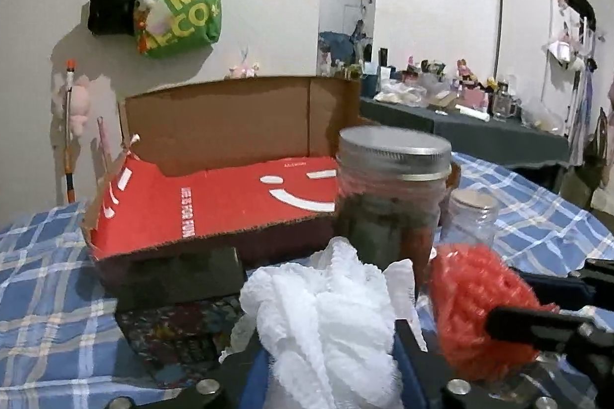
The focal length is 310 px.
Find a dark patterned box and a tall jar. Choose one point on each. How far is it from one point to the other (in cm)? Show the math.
Dark patterned box: at (176, 330), depth ≈ 12.9 cm
Tall jar: at (391, 197), depth ≈ 13.1 cm
Difference across the image ≈ 11.8 cm
Depth difference = 13.1 - 12.9 = 0.2 cm
Straight-line distance = sqrt(difference across the image^2 + depth difference^2) = sqrt(11.8^2 + 0.2^2) = 11.8 cm
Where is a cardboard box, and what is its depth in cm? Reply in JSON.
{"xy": [235, 117], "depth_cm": 40.8}
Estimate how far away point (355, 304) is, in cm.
10.6
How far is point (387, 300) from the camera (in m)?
0.115
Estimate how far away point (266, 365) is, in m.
0.096
